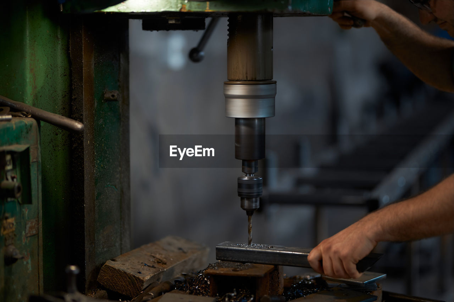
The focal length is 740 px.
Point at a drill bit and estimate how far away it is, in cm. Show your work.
Position in the image: (249, 229)
Endpoints: (249, 215), (249, 245)
Size in pixels = 245 − 215 = 30 px
Actual size ≈ 5.3 cm
Distance = focal length × actual size ÷ size in pixels = 740 × 5.3 ÷ 30 = 130.7 cm
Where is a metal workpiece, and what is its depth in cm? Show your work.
Position in the image: (277, 255)
Endpoints: (216, 250), (375, 261)
Size in pixels = √((375 − 216)² + (261 − 250)²) = 159 px
Actual size ≈ 27.3 cm
Distance = focal length × actual size ÷ size in pixels = 740 × 27.3 ÷ 159 = 127.1 cm
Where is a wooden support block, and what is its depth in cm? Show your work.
Position in the image: (152, 265)
Endpoints: (98, 281), (207, 247)
Size in pixels = √((207 − 98)² + (281 − 247)²) = 114 px
Actual size ≈ 21.7 cm
Distance = focal length × actual size ÷ size in pixels = 740 × 21.7 ÷ 114 = 140.9 cm
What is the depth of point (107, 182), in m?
1.39
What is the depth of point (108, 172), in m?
1.39
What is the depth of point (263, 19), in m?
1.22
